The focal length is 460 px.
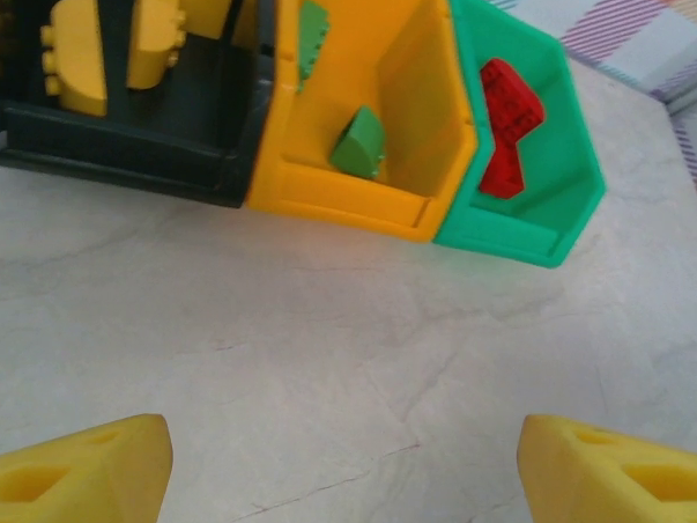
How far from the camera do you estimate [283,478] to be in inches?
8.82

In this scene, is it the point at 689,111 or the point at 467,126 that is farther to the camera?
the point at 689,111

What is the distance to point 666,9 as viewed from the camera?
1.801 ft

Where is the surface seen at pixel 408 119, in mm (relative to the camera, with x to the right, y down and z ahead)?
(42, -98, 316)

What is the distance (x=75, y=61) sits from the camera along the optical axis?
0.702 feet

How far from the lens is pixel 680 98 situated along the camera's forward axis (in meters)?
0.669

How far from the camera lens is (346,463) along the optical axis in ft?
0.794

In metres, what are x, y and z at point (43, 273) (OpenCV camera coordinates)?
(-0.142, 0.006, 0.207)

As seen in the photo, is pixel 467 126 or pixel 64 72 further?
pixel 467 126

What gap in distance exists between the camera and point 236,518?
8.18 inches

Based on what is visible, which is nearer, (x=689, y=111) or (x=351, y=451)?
(x=351, y=451)

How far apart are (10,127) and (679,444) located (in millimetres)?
508

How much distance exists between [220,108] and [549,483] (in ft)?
0.871

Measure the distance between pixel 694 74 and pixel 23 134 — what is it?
31.84 inches

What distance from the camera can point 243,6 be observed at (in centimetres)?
25.9

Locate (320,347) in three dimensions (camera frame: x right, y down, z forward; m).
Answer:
(-0.016, 0.049, 0.260)

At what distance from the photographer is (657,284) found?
45.9cm

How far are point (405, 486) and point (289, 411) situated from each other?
80mm

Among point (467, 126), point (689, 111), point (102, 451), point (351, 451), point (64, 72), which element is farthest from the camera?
point (689, 111)

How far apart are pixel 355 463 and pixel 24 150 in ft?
0.718

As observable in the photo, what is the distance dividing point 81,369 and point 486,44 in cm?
34.8

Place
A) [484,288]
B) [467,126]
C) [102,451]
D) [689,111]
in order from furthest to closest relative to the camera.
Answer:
[689,111] → [484,288] → [467,126] → [102,451]

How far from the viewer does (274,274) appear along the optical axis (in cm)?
26.3
